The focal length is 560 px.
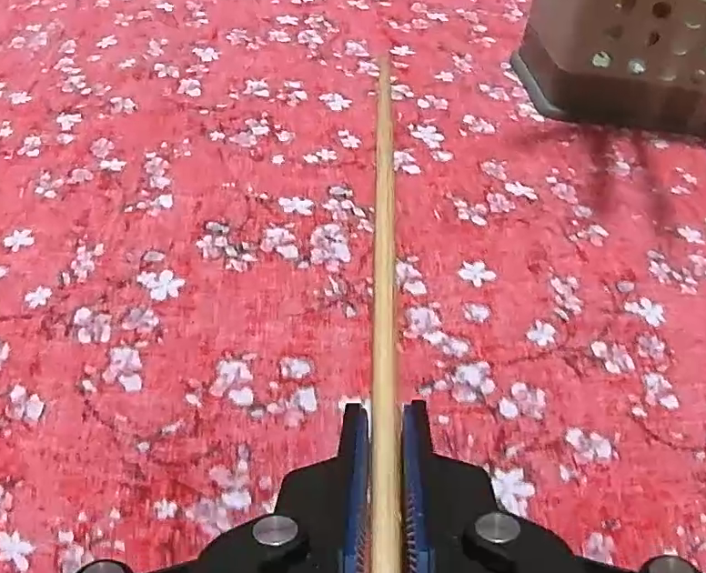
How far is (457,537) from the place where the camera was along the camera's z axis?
77mm

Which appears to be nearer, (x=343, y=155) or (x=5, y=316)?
(x=5, y=316)

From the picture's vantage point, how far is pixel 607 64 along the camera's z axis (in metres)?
0.20

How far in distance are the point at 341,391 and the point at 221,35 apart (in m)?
0.19

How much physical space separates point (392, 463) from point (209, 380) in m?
0.06

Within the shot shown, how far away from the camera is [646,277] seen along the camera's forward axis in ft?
0.55

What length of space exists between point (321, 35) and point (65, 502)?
22.3 centimetres

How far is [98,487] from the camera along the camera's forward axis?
0.381ft

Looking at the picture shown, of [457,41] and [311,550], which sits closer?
[311,550]

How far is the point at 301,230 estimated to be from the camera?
170 mm

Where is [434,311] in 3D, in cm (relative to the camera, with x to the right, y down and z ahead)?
(2.3, 0.7, 15.5)

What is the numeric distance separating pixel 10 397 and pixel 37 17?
24.0 cm

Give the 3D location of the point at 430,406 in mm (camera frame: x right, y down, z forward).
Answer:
(19, 30, 137)

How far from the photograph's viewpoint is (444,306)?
0.16 meters

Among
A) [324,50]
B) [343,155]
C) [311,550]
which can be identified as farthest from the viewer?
[324,50]

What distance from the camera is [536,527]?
76 millimetres

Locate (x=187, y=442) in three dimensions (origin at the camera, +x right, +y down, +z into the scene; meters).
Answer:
(-0.039, 0.037, 0.126)

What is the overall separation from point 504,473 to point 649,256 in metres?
0.10

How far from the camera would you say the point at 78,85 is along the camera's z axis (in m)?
0.22

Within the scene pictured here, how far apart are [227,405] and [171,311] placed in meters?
0.03

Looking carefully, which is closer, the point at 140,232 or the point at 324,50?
the point at 140,232

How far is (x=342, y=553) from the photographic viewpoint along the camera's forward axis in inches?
2.92

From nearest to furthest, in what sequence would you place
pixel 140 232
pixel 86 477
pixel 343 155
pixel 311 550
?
pixel 311 550 < pixel 86 477 < pixel 140 232 < pixel 343 155
